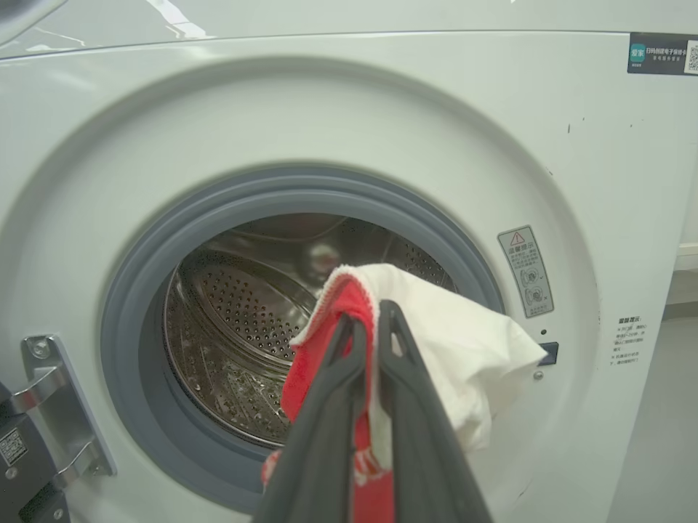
### What's the depth of point (180,221) in this frame? A rough figure will do.
24 centimeters.

### How far is point (33,431) from point (180,221)? A rough figure will do.
18 centimeters.

### Is point (33,431) more distant from the camera than 49 centimeters? True or false?
False.

### How far from the camera would you say point (475,253) is? A rough figure will do.
26 centimeters.

### Report the depth value at point (81,200). A rough figure will do.
23 centimeters.

